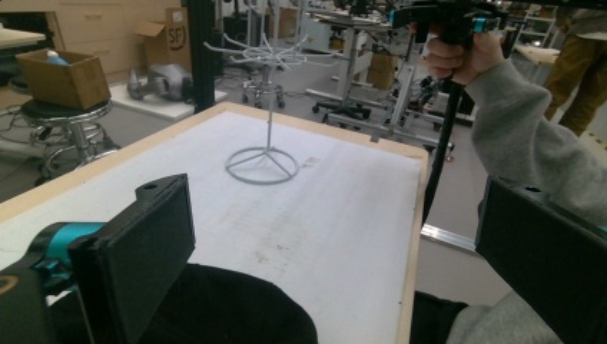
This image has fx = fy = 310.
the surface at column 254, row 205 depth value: 48.6 cm
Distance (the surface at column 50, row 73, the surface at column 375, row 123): 197.8 cm
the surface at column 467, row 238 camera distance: 146.3 cm
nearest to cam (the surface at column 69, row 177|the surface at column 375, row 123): the surface at column 69, row 177
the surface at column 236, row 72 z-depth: 356.1 cm
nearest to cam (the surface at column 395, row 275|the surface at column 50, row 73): the surface at column 395, row 275
